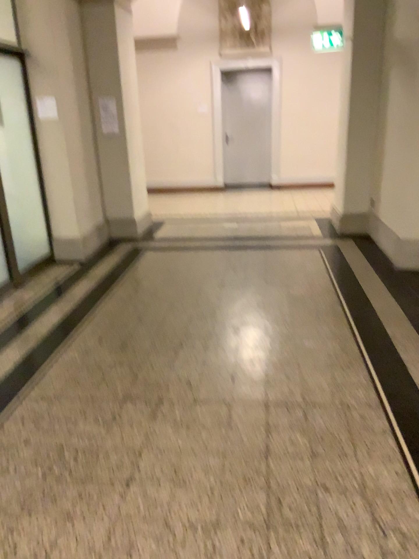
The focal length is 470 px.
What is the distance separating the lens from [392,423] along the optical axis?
239cm

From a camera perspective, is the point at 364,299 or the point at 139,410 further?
the point at 364,299

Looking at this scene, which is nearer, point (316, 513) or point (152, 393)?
point (316, 513)

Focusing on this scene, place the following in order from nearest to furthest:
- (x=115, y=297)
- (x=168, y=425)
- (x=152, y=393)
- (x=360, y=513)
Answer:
(x=360, y=513) → (x=168, y=425) → (x=152, y=393) → (x=115, y=297)

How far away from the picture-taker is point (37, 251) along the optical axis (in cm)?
486

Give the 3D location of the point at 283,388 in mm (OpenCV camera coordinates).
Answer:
(448, 687, 2773)

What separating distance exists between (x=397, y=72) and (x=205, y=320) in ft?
10.7

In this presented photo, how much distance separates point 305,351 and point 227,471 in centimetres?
128

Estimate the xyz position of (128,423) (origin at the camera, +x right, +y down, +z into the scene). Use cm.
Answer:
(-43, 81, 251)

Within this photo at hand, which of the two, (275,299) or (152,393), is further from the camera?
(275,299)

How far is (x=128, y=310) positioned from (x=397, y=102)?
3.43 meters

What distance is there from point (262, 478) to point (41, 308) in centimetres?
288

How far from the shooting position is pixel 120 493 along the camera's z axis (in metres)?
2.03

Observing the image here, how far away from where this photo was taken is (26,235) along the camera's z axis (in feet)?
15.3

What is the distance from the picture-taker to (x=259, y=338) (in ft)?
11.3

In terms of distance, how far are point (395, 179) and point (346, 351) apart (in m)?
2.50

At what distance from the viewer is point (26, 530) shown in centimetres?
187

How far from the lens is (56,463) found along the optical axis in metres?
2.24

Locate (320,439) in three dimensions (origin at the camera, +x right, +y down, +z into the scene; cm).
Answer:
(56, 82, 232)

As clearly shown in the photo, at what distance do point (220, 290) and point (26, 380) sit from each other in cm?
201

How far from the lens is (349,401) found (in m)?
2.62

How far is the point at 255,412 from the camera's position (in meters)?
2.56

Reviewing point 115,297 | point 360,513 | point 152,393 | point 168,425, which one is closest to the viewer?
point 360,513
